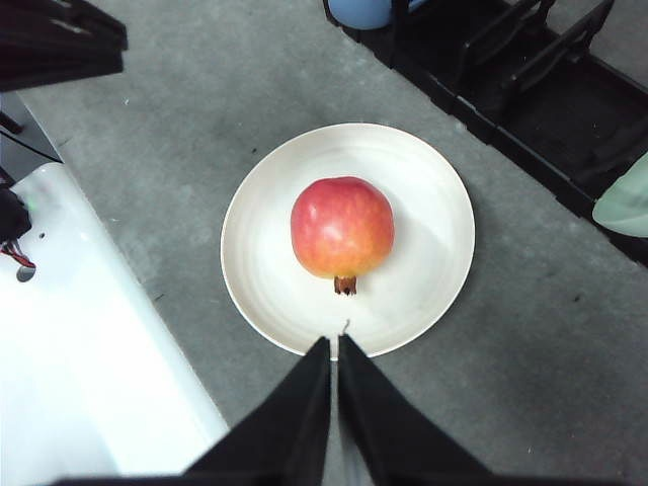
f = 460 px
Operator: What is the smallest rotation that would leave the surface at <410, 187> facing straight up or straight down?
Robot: roughly 18°
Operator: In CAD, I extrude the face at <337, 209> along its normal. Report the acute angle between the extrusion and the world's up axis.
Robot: roughly 15°
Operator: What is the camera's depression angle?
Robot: roughly 65°
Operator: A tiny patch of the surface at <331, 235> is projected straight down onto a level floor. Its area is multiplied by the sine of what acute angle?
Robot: roughly 51°
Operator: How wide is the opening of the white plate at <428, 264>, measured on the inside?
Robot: roughly 19 cm
